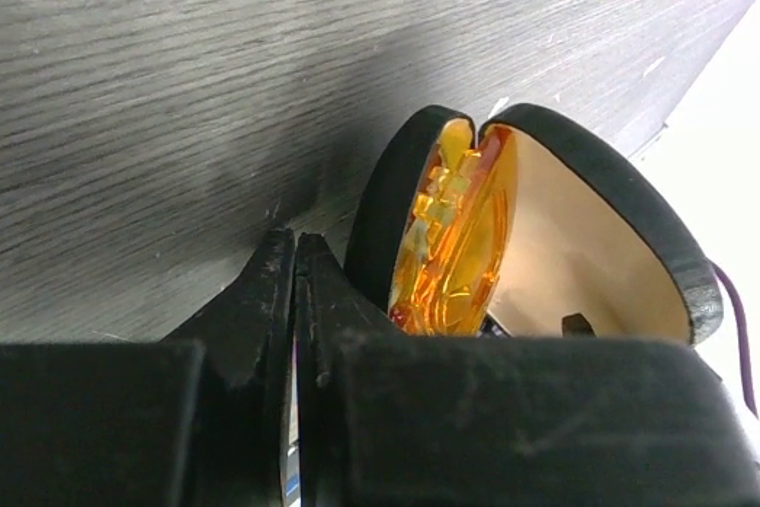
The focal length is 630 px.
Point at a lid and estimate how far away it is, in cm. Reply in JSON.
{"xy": [518, 237], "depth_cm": 14.8}
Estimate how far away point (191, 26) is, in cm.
8.8
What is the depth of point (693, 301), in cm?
11.3
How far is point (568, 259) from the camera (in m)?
0.140
